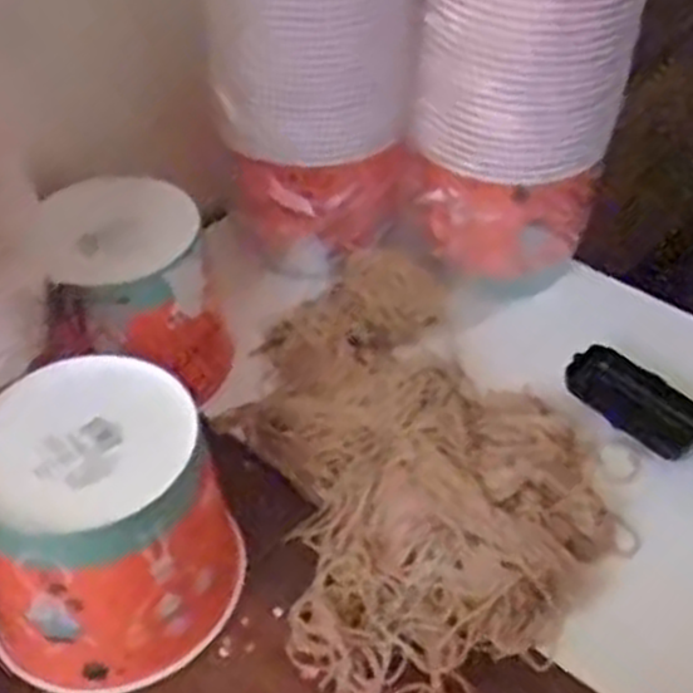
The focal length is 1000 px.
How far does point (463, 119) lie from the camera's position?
2.474 feet

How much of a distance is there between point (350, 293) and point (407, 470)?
175 mm

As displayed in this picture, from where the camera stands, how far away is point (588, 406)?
77.6 cm

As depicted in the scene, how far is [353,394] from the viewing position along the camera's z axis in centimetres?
69.4

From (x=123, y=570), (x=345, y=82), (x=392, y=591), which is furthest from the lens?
(x=345, y=82)

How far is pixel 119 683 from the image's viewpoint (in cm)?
61.9

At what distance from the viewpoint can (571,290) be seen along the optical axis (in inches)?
32.08

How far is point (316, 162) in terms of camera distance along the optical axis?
2.574 feet

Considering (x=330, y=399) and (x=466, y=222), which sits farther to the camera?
(x=466, y=222)

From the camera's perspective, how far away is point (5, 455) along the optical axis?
0.58 m

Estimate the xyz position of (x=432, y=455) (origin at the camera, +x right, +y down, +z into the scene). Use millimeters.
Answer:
(56, 70, 664)

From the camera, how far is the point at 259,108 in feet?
2.51

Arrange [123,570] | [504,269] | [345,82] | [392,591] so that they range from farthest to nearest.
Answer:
[504,269], [345,82], [392,591], [123,570]

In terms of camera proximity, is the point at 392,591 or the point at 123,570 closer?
the point at 123,570

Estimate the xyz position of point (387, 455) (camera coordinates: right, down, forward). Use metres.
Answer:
(0.028, 0.073, 0.693)

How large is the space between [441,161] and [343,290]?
12.7 cm

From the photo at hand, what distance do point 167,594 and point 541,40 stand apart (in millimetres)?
450

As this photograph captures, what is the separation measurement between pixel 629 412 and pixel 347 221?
0.27 m

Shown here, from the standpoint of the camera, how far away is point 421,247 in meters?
0.81

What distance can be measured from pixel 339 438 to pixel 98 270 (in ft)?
0.71

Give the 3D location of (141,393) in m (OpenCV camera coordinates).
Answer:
(-0.123, 0.028, 0.611)

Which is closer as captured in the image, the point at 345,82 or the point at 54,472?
the point at 54,472

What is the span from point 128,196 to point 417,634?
35.9 centimetres
